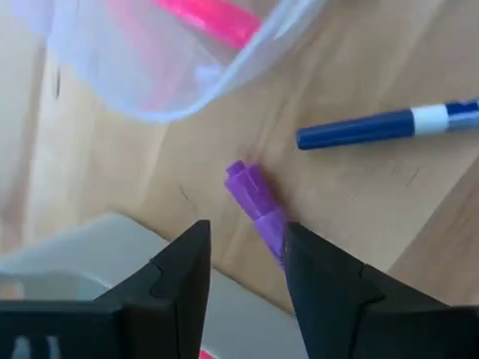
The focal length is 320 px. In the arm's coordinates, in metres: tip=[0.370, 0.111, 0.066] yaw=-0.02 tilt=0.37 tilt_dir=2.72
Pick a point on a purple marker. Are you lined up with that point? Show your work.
Purple marker: pixel (245, 183)
Where the gripper would land: (282, 198)
Error right in the image ≈ -0.016 m
Error up in the image ≈ 0.009 m
Image right, in the arm's axes = (cos(yaw), sin(yaw)) = (cos(-0.02), sin(-0.02)) = (1.000, -0.020)
Image up, in the arm's axes = (-sin(yaw), cos(yaw)) = (0.020, 1.000)
Move = error right * image right + error up * image up = -0.016 * (1.000, -0.020) + 0.009 * (0.020, 1.000) = (-0.016, 0.009) m
Target = tip + move = (0.370, 0.111) + (-0.016, 0.009) = (0.354, 0.120) m
Distance to move = sqrt((-0.016)^2 + 0.009^2) = 0.018 m
Lined up (within 0.02 m)? 0.018 < 0.02, so yes
